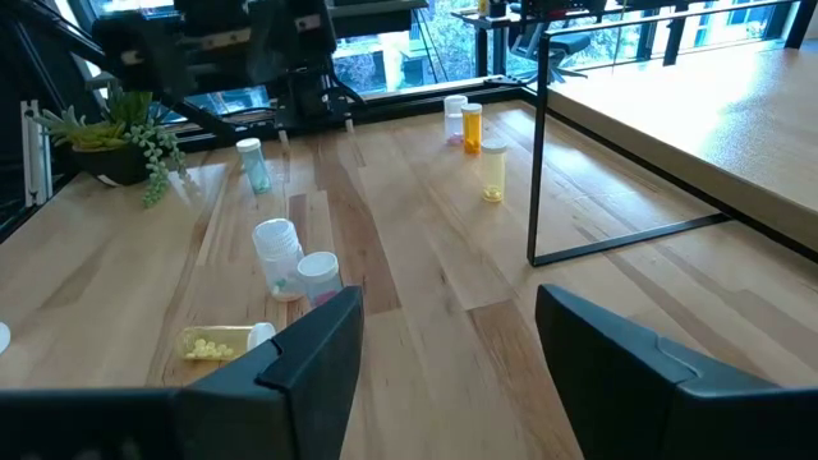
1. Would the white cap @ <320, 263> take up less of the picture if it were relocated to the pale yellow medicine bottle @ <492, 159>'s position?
yes
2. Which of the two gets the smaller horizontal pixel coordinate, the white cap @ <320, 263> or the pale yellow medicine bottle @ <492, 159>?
the white cap
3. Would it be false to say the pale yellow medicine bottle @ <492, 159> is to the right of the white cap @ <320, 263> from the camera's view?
no
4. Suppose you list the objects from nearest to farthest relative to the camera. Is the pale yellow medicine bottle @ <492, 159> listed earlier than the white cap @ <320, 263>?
no
